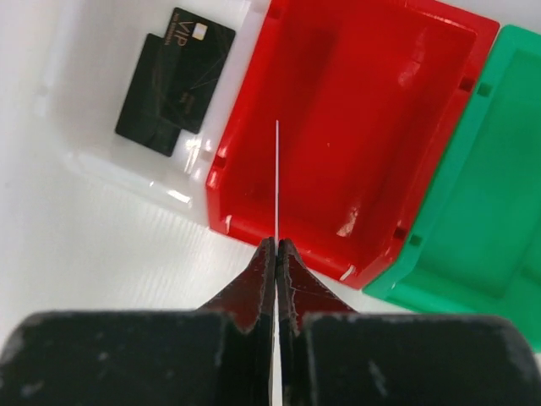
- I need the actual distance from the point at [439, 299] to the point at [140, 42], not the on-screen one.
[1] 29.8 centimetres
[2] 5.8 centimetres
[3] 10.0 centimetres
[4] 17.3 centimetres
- [1] 29.8 centimetres
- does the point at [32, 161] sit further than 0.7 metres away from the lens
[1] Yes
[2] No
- [2] No
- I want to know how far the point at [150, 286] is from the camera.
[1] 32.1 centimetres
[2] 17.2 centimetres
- [1] 32.1 centimetres
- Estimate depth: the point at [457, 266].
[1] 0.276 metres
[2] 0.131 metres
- [1] 0.276 metres
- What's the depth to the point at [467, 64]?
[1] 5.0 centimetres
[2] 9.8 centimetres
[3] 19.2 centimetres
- [3] 19.2 centimetres
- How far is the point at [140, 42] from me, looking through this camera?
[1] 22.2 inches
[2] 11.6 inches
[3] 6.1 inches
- [2] 11.6 inches
